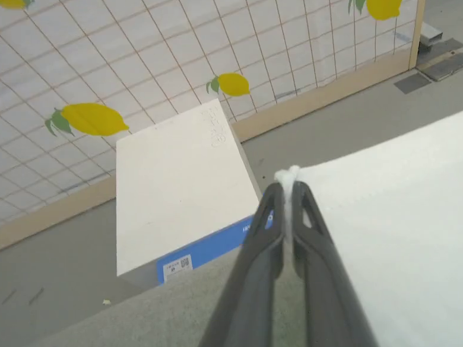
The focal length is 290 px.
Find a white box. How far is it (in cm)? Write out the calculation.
Position in the image: (189, 194)
Opposite edges: (116, 222), (248, 165)
Span in pixels = √((248 - 116)² + (222 - 165)²) = 144 px
Actual span ≈ 22.9 cm
Distance from the camera = focal length · actual span / span in pixels = 290 · 22.9 / 144 = 46.1 cm
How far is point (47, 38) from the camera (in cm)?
41.5
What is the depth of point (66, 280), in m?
0.59
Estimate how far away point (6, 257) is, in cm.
66.8
